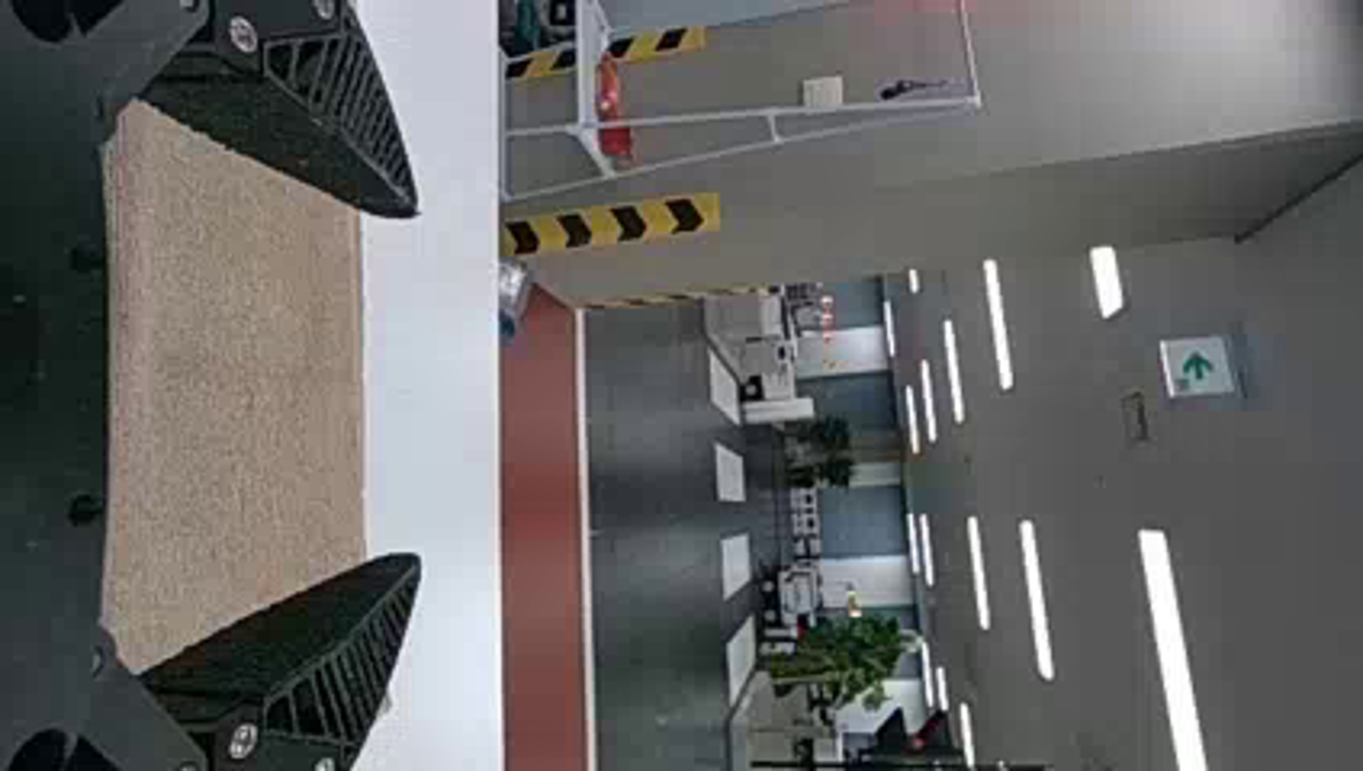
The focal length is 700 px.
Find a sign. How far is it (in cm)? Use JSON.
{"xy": [1200, 377], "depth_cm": 270.3}
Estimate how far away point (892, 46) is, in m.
2.217
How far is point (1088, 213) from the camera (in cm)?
238.8
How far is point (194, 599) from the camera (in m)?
0.303
